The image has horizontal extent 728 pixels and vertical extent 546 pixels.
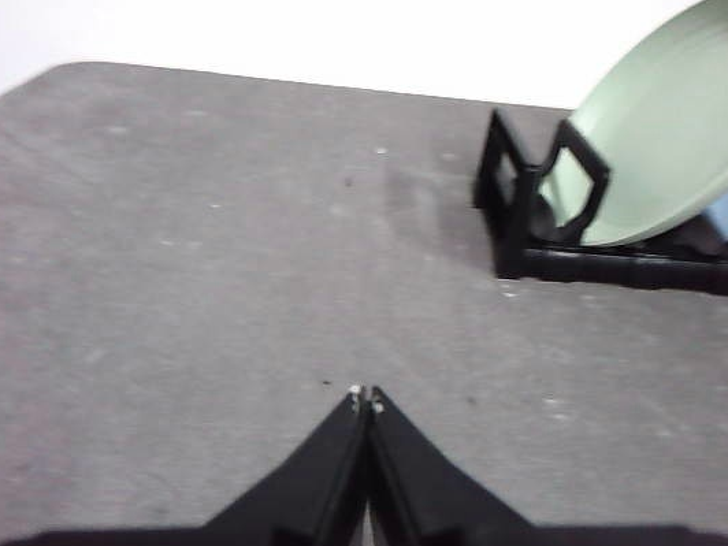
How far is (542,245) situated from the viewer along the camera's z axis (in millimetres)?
413

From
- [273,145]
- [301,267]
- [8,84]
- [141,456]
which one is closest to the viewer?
[141,456]

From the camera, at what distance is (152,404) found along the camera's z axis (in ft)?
0.941

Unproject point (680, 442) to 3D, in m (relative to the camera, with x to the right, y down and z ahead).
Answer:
(0.152, 0.081, 0.298)

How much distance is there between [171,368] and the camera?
0.308 metres

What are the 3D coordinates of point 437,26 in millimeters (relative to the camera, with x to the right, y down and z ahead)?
(85, -286, 728)

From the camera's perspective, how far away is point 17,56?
73.8 centimetres

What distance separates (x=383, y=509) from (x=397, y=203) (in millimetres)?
407

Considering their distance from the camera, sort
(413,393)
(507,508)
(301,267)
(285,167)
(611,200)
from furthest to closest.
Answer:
(285,167), (611,200), (301,267), (413,393), (507,508)

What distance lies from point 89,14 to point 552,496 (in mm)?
715

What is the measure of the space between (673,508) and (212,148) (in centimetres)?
44.2

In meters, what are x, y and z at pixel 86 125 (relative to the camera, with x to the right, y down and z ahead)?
(-0.248, -0.133, 0.563)

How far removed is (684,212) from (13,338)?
36.6 centimetres

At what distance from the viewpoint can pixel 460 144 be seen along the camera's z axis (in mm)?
624

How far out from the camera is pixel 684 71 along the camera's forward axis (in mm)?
451

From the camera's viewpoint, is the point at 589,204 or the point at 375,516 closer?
the point at 375,516

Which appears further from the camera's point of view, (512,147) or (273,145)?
(273,145)

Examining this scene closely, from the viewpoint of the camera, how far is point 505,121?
0.447 meters

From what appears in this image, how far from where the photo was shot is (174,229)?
0.422m

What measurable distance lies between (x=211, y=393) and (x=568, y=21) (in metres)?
0.634

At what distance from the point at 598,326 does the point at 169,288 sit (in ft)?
0.842

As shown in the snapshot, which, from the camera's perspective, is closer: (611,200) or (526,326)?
(526,326)

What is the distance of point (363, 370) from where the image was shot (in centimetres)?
32.1
